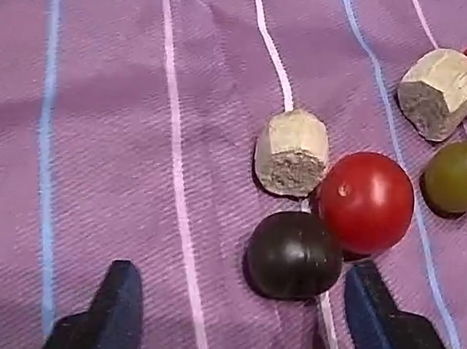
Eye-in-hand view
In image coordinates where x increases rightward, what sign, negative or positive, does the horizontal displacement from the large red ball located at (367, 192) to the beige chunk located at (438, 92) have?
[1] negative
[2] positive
[2] positive
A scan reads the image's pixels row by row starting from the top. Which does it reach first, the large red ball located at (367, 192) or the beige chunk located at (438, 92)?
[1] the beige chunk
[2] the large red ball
[1] the beige chunk
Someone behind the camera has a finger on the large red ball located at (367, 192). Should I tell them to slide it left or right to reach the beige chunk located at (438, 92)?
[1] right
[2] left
[1] right
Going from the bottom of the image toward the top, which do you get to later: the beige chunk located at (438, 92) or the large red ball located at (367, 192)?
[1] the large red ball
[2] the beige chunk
[2] the beige chunk
